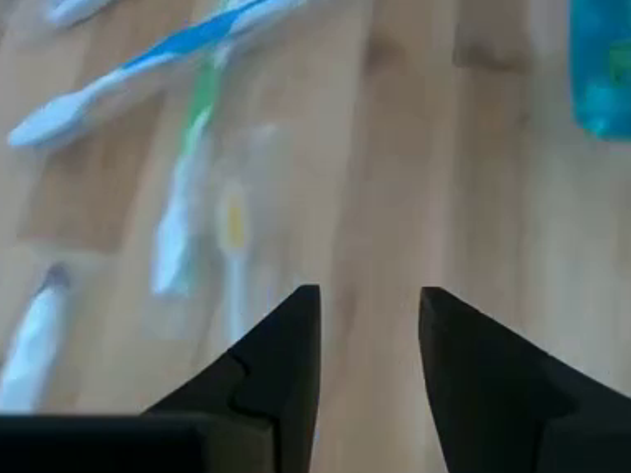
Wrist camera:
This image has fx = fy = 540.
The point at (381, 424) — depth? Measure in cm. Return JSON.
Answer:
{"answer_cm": 20}
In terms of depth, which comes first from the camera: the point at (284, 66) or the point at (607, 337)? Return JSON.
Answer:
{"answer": "point at (607, 337)"}
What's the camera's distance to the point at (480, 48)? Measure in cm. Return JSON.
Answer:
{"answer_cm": 25}
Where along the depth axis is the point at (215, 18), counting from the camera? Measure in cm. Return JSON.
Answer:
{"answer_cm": 24}
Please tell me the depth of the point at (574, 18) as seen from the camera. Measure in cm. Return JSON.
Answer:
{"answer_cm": 22}
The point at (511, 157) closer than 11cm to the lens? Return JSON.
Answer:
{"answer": false}
